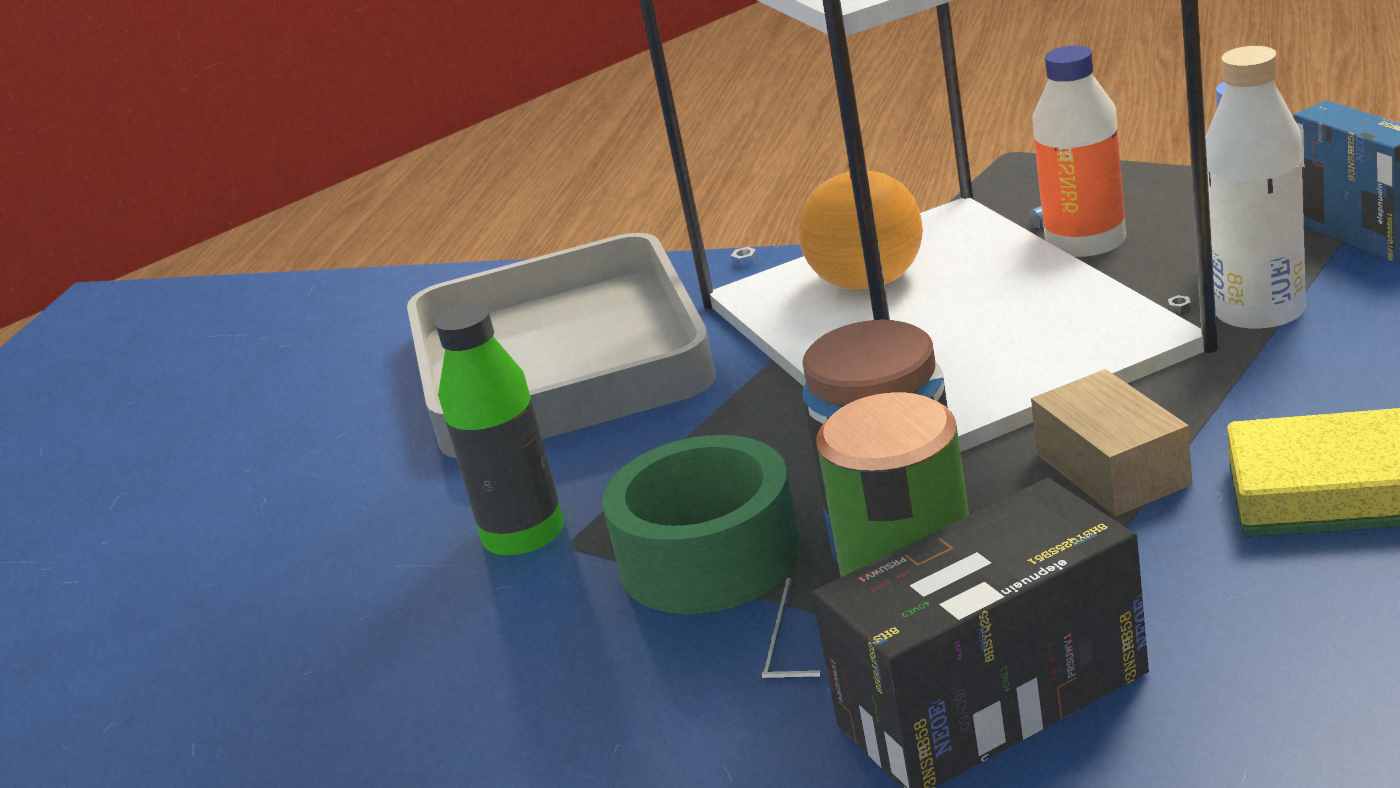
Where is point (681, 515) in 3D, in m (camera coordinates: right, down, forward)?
(-0.010, 0.069, 1.030)

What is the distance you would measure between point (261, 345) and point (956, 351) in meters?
0.537

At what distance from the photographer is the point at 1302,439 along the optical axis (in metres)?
0.944

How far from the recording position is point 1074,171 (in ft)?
3.929

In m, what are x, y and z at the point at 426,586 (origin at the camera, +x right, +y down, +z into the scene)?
(-0.155, 0.109, 1.032)

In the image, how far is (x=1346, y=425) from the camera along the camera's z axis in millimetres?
948

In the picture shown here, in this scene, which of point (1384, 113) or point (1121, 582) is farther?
point (1384, 113)

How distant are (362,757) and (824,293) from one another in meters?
0.478

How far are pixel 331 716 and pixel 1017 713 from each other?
35.7 centimetres

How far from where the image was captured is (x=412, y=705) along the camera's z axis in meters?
0.938

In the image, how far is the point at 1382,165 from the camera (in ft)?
3.665

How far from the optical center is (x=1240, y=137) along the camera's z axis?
3.442 feet

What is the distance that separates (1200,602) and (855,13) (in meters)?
0.337

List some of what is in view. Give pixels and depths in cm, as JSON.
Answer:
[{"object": "box", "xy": [983, 633], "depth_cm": 79.0}, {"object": "tray", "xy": [579, 332], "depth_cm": 126.7}]

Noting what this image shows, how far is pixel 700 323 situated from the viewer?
3.865 ft

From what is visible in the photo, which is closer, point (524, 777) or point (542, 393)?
point (524, 777)

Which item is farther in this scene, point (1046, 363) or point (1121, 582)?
point (1046, 363)

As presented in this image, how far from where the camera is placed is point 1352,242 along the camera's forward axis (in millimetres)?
1168
